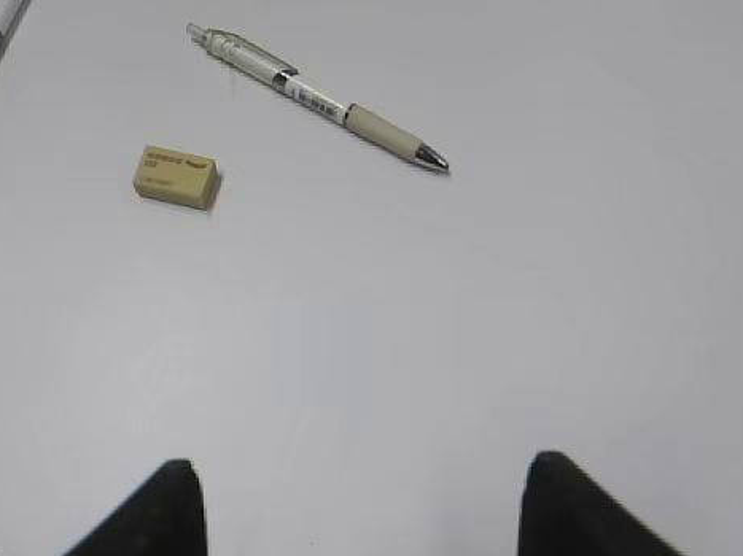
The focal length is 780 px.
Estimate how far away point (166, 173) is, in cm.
34.9
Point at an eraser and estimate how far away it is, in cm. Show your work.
Location: (169, 175)
Edges: (138, 169), (215, 185)
Apparent span = √((215 − 138)² + (185 − 169)²) = 79 px
True span ≈ 3.4 cm
Depth = focal length × true span ÷ apparent span = 780 × 3.4 ÷ 79 = 33.6 cm
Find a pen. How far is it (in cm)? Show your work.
Location: (225, 46)
Edges: (188, 25), (447, 168)
Apparent span = √((447 − 188)² + (168 − 25)²) = 296 px
True span ≈ 14.7 cm
Depth = focal length × true span ÷ apparent span = 780 × 14.7 ÷ 296 = 38.7 cm
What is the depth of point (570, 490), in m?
0.105
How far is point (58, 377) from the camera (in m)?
0.325
